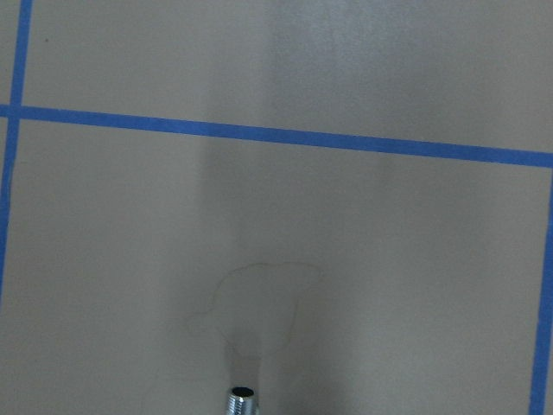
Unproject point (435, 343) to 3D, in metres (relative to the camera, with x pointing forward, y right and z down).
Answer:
(0.280, 0.112, 0.097)

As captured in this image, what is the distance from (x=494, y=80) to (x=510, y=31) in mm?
35

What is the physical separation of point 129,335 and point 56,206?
0.11m

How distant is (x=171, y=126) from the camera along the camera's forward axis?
298mm

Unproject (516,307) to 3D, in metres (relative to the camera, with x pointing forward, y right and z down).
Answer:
(0.274, 0.165, 0.070)

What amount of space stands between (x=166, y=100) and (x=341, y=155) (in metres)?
0.14

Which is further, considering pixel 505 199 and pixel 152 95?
pixel 152 95

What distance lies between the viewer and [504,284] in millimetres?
275

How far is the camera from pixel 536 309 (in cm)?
27.3

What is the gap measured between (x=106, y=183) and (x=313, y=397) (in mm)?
221

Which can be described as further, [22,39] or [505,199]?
[22,39]

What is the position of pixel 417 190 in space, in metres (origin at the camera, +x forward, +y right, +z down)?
(0.281, 0.099, -0.011)

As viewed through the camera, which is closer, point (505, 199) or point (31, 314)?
point (505, 199)

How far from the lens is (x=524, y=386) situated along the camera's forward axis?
27.4cm

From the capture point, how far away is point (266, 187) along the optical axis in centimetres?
29.2

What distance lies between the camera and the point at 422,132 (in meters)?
0.28

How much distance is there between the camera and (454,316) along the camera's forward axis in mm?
278

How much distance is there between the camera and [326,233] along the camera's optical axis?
0.943 ft

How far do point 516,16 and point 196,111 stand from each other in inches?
9.21

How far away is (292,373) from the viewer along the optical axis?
0.29 m

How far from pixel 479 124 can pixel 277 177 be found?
0.475 ft
